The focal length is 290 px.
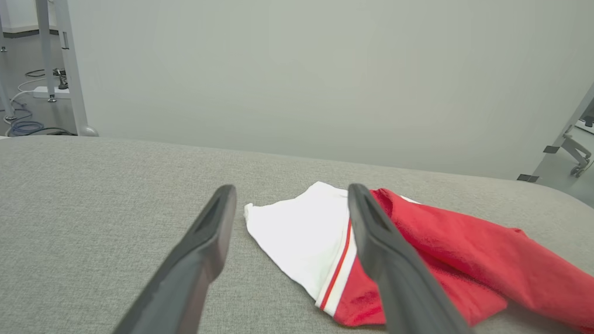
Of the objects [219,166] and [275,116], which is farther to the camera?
[275,116]

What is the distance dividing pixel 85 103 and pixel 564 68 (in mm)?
1115

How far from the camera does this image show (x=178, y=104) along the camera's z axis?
25.67 inches

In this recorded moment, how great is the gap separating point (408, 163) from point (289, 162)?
0.449 meters

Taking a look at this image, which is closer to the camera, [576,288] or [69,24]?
[576,288]

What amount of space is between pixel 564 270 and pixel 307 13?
21.95 inches

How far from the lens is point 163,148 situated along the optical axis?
42.0 cm

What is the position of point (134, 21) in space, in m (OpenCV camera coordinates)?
(-0.328, -0.296, 0.558)

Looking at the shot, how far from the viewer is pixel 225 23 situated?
0.575m

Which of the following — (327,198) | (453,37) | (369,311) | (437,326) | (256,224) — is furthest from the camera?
(453,37)

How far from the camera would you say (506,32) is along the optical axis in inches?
24.57

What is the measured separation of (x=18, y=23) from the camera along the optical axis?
7.288 feet

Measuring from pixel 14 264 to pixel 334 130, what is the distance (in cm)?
62.1

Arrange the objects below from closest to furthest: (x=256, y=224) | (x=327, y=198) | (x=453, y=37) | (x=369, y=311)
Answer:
(x=369, y=311), (x=256, y=224), (x=327, y=198), (x=453, y=37)

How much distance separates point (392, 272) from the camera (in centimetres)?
7.2

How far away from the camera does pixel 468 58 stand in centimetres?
64.6

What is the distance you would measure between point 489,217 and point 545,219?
120 millimetres

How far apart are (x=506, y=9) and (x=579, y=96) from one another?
32.0 cm

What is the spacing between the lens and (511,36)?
629 millimetres

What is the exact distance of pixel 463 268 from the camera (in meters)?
0.260

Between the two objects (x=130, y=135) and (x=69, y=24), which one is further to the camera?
(x=130, y=135)

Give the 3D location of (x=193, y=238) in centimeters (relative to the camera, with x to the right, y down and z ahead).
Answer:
(-2.9, 2.0, 7.7)

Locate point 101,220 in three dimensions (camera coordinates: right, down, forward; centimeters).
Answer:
(-18.9, 5.2, 26.2)
